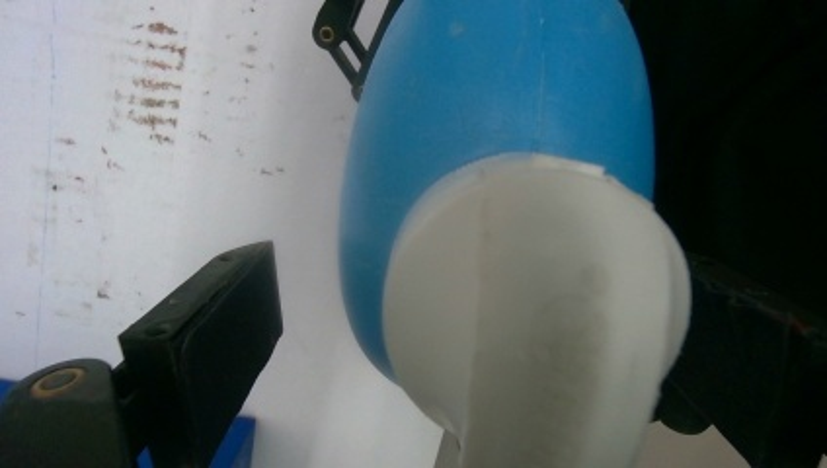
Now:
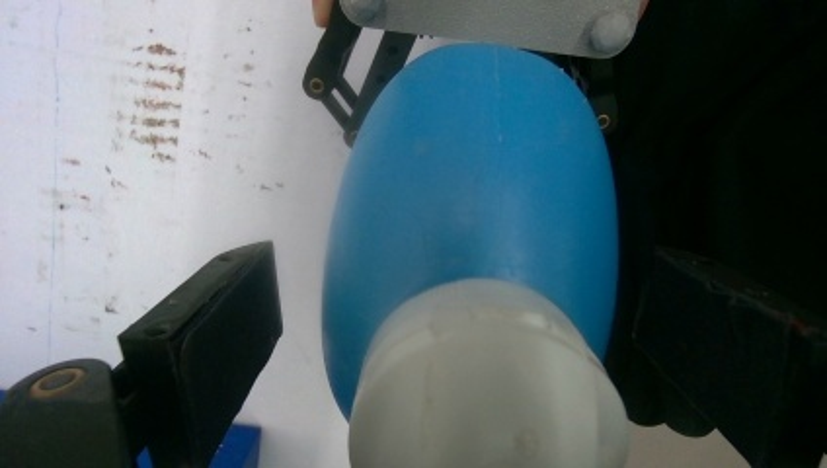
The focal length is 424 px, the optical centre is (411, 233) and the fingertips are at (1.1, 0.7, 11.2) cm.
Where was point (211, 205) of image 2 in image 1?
[210, 189]
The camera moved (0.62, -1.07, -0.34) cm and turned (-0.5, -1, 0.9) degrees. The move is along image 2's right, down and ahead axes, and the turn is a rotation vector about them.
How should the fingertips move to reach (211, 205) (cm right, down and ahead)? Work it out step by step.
Same point in image 1: (210, 189)
Lens distortion: small
Corrected for the turn = (210, 189) rotated by (0.5, 1, -0.9) degrees = (218, 189)
Disparity in y = 189 - 205 = -16 px
Pixels from centre = 189 - 233 = -44 px
Depth = (focal length × move down - pixels from centre × move ahead) / disparity = (424 × (-1.07) - (-44) × (-0.34)) / (-16) = (-453.68 - 14.96) / (-16) = -468.64 / (-16) = 29.3 cm
Right of the camera = (x - centre x) × depth / focal length = (211 - 411) × 29.3 / 424 = -13.8 cm
Down from the camera = (y - centre y) × depth / focal length = (205 - 233) × 29.3 / 424 = -1.9 cm
From the fingertips = (right, down, depth) - fingertips = (-13.8, -1.9, 29.3) - (1.1, 0.7, 11.2) = (-14.9, -2.6, 18.1) cm
Would the fingertips close on that exact spot? no
